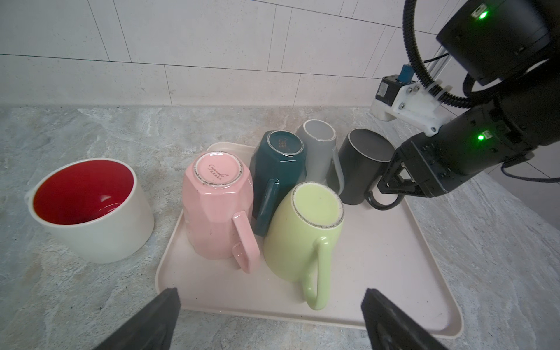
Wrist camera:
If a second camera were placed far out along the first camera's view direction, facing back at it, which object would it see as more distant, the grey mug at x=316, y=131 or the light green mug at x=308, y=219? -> The light green mug
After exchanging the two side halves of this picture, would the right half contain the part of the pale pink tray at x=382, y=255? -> No
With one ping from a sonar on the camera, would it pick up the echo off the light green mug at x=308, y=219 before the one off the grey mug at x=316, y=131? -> Yes
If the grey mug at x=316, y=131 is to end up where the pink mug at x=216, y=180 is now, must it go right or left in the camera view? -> Left
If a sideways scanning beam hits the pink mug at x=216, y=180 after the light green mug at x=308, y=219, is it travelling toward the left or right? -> Left
